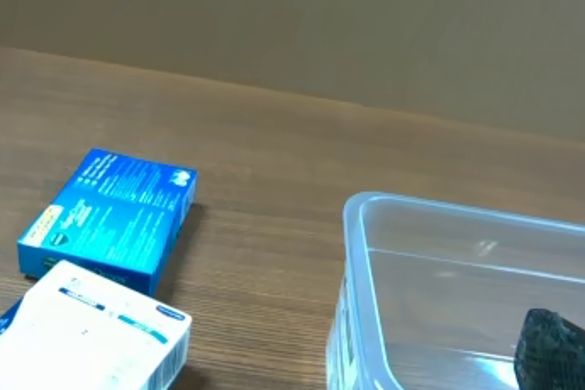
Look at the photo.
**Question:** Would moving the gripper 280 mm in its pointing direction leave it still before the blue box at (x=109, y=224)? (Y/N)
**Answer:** N.

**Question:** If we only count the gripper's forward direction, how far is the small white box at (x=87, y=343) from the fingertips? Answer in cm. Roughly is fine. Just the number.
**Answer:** 11

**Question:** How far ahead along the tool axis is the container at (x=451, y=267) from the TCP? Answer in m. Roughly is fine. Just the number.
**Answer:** 0.17

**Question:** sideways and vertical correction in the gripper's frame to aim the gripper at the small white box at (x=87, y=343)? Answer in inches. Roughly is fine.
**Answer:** 3 left, 5 down

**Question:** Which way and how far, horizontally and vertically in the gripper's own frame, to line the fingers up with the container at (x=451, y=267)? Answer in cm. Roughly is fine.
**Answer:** 11 right, 12 down

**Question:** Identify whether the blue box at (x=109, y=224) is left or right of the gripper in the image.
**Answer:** left

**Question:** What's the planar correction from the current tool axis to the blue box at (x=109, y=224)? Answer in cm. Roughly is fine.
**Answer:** 9 left, 13 down

